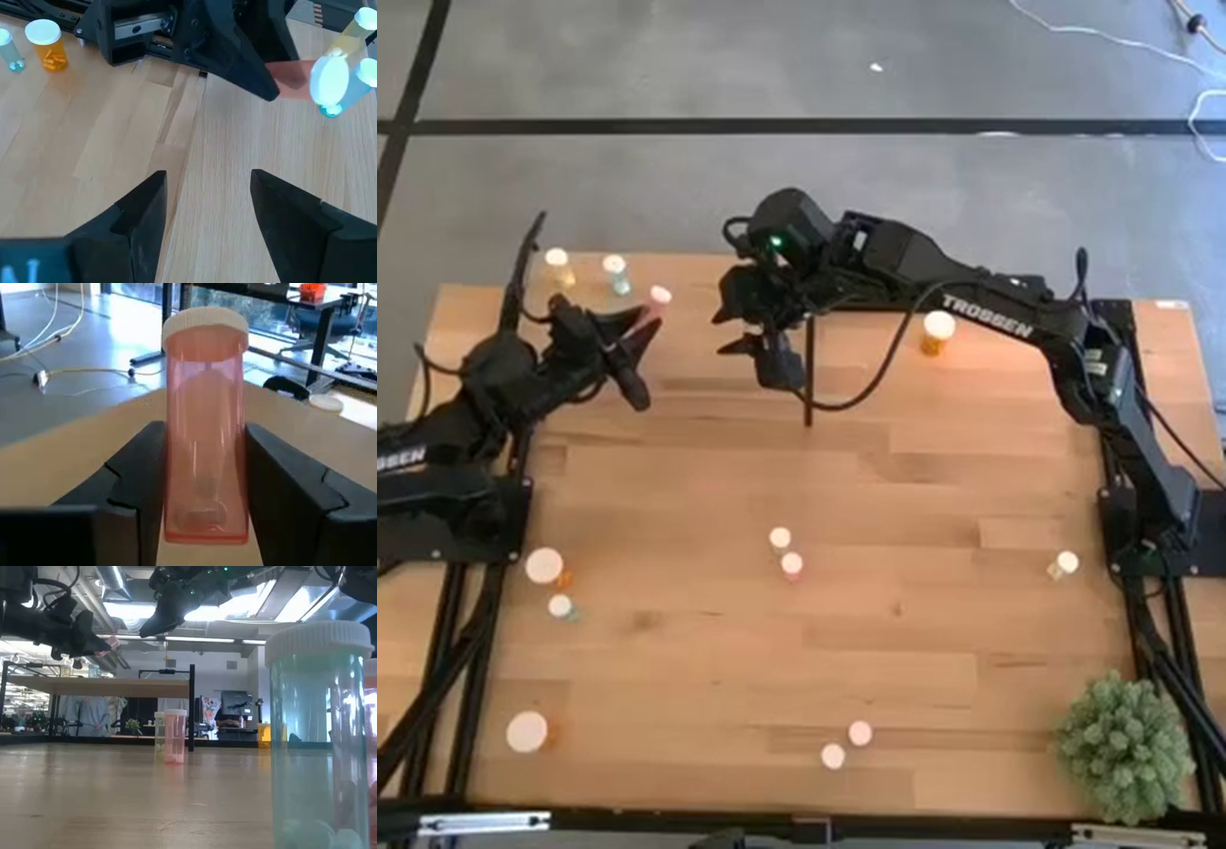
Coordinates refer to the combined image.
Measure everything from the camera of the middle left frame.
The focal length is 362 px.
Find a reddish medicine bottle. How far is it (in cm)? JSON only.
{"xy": [205, 425], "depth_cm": 9.9}
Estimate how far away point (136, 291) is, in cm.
492.7
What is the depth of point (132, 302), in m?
5.072
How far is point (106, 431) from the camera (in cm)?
25.2
